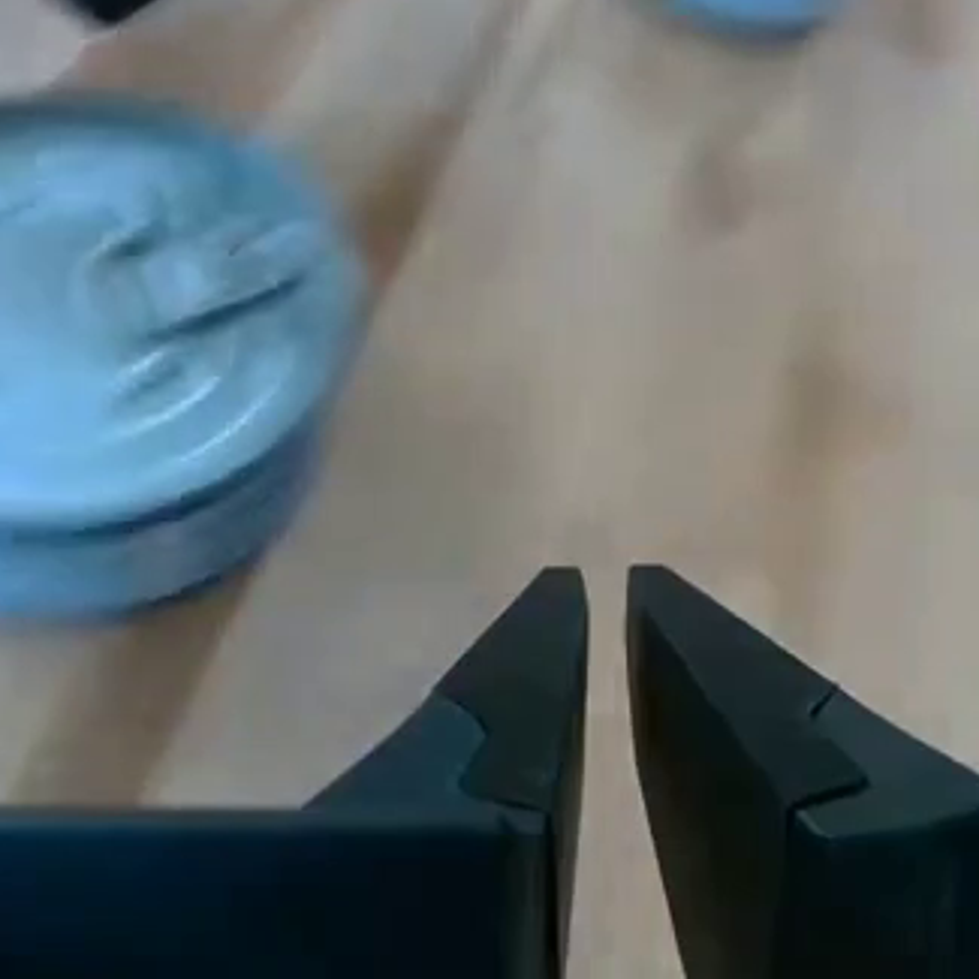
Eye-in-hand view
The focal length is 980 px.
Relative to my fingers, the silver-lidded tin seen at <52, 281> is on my left.
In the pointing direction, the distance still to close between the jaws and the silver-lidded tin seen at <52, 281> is 4.9 centimetres.
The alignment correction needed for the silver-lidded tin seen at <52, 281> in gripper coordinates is 8.1 centimetres to the left and 2.9 centimetres up.
